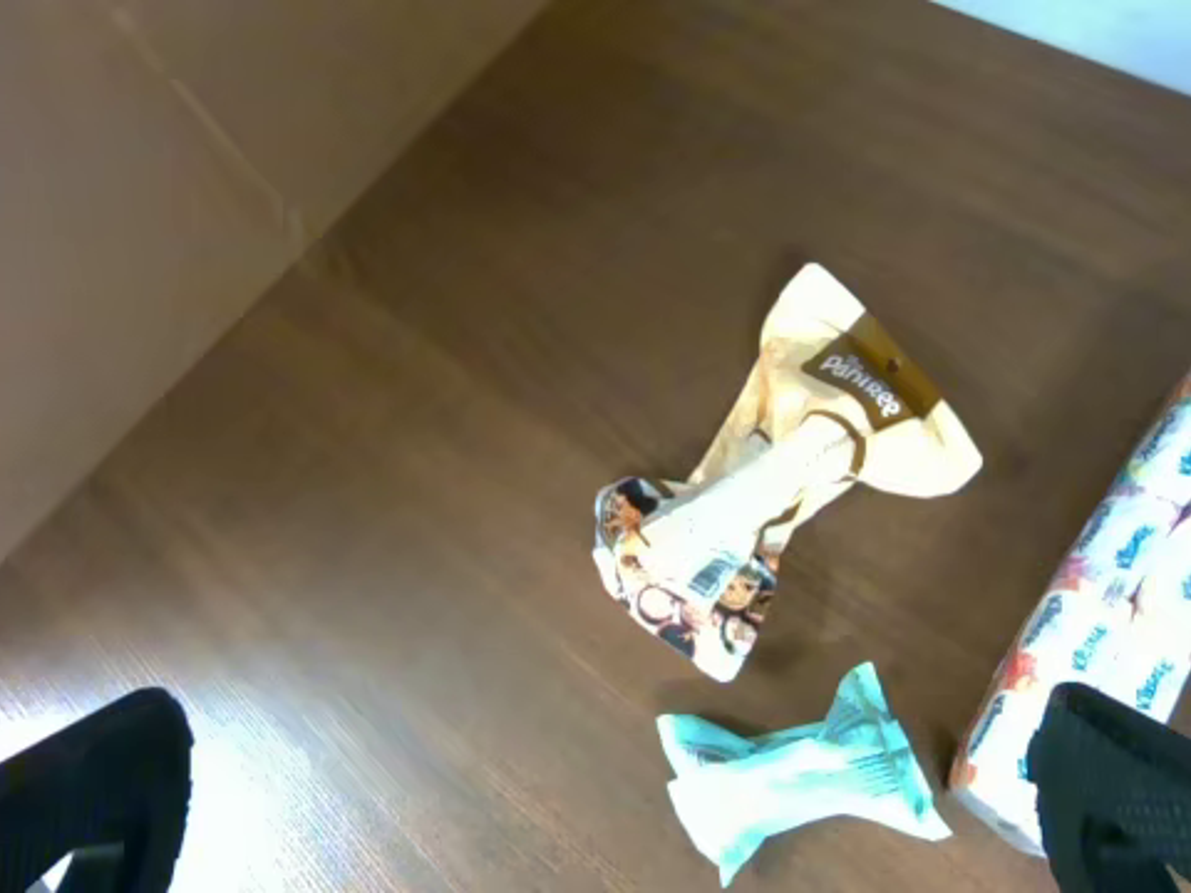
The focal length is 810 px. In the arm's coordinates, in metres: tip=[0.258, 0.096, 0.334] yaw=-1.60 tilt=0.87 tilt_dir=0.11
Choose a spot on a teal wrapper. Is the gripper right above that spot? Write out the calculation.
Teal wrapper: pixel (802, 785)
Going straight down, the gripper lands at: (739, 780)
Error right in the picture ~ 0.028 m
Error up in the picture ~ -0.001 m
Picture right, in the arm's axes = (cos(yaw), sin(yaw)) = (cos(-1.60), sin(-1.60)) = (-0.029, -1.000)
Picture up, in the arm's axes = (-sin(yaw), cos(yaw)) = (1.000, -0.029)
Move = error right * picture right + error up * picture up = 0.028 * (-0.029, -1.000) + (-0.001) * (1.000, -0.029) = (-0.002, -0.028) m
New position = tip + move = (0.258, 0.096) + (-0.002, -0.028) = (0.256, 0.068) m
Length of the move = sqrt((-0.002)**2 + (-0.028)**2) = 0.028 m
Lined up (within 0.02 m)? 0.028 >= 0.02, so no
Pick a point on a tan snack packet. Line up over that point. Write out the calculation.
Tan snack packet: pixel (802, 460)
Going straight down, the gripper lands at: (739, 780)
Error right in the picture ~ 0.038 m
Error up in the picture ~ 0.159 m
Picture right, in the arm's axes = (cos(yaw), sin(yaw)) = (cos(-1.60), sin(-1.60)) = (-0.029, -1.000)
Picture up, in the arm's axes = (-sin(yaw), cos(yaw)) = (1.000, -0.029)
Move = error right * picture right + error up * picture up = 0.038 * (-0.029, -1.000) + 0.159 * (1.000, -0.029) = (0.158, -0.043) m
New position = tip + move = (0.258, 0.096) + (0.158, -0.043) = (0.416, 0.053) m
Length of the move = sqrt(0.158**2 + (-0.043)**2) = 0.164 m
Lined up to begin with (within 0.02 m)? 0.164 >= 0.02, so no
